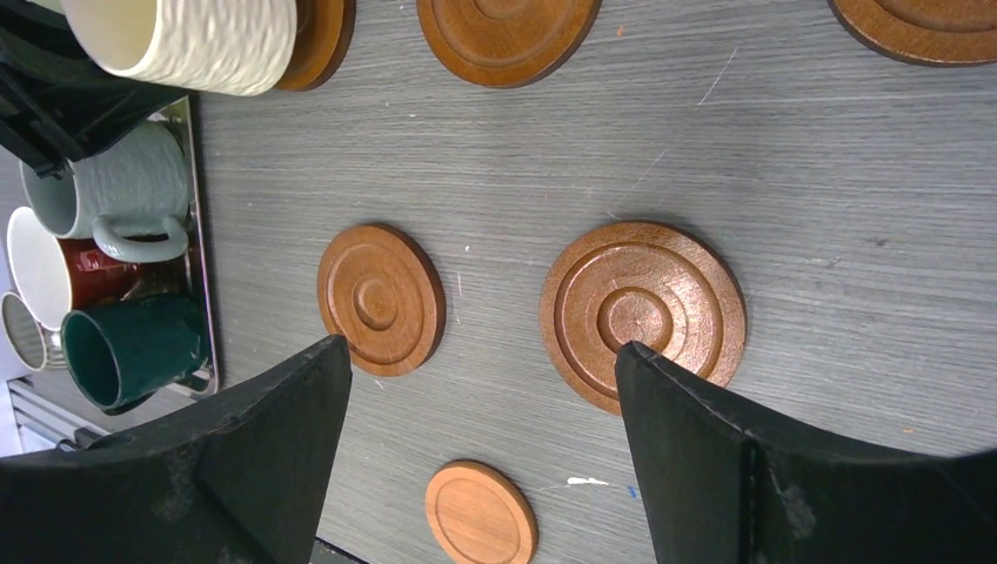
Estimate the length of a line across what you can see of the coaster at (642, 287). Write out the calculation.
Actual size ≈ 10.8 cm
Opposite edges: (543, 339), (737, 285)
Size in pixels = √((737 − 543)² + (339 − 285)²) = 201 px
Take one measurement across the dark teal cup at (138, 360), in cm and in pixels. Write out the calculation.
Actual size ≈ 8.3 cm
Opposite edges: (127, 301), (145, 395)
Size in pixels = √((145 − 127)² + (395 − 301)²) = 96 px
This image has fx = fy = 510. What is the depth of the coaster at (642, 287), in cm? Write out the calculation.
Depth = focal length × actual size / size in pixels = 510 × 10.8 / 201 = 27.4 cm
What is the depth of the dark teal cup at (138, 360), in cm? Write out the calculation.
Depth = focal length × actual size / size in pixels = 510 × 8.3 / 96 = 44.1 cm
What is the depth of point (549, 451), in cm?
32.8
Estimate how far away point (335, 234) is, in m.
0.377
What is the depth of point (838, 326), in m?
0.236
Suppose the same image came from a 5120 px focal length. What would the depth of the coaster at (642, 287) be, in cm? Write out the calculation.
Depth = focal length × actual size / size in pixels = 5120 × 10.8 / 201 = 275.1 cm
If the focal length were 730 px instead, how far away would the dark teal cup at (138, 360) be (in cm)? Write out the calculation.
Depth = focal length × actual size / size in pixels = 730 × 8.3 / 96 = 63.1 cm
